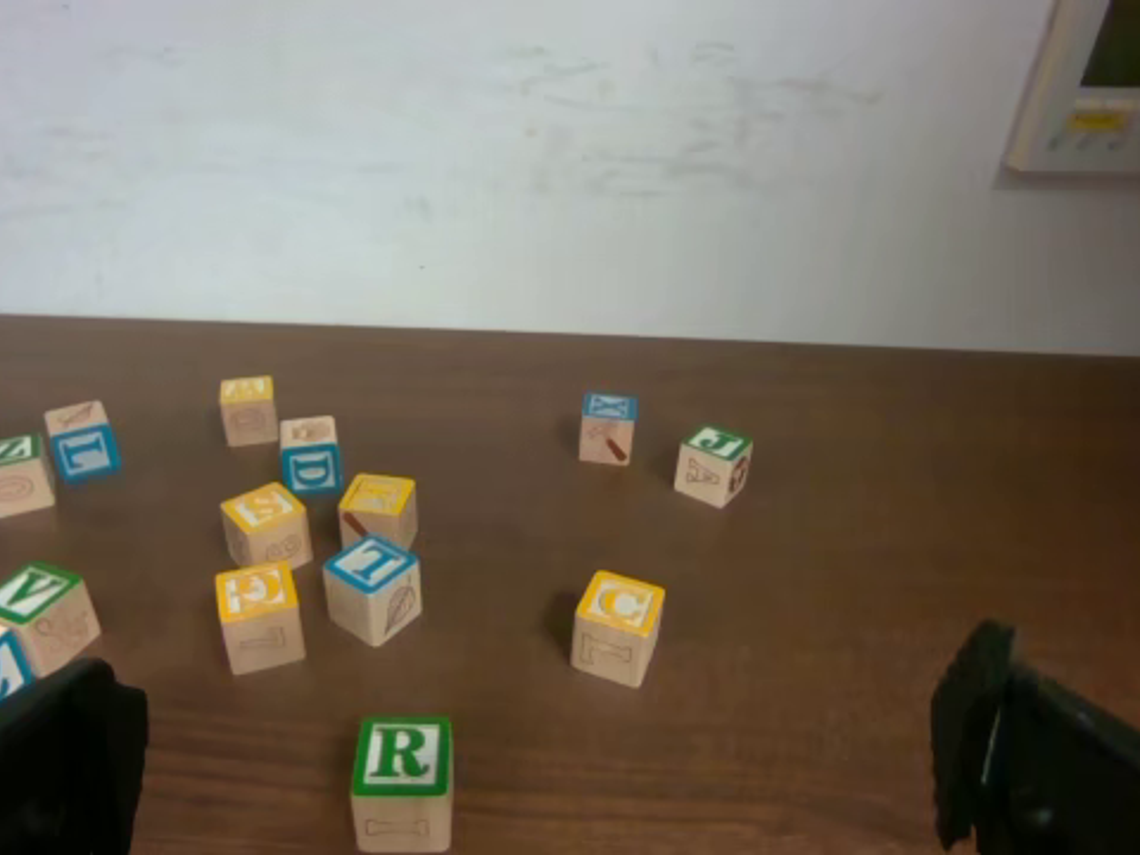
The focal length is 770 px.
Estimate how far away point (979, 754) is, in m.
0.084
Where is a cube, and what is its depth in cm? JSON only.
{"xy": [618, 613], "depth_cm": 30.6}
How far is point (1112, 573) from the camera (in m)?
0.381
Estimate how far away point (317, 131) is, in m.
0.559
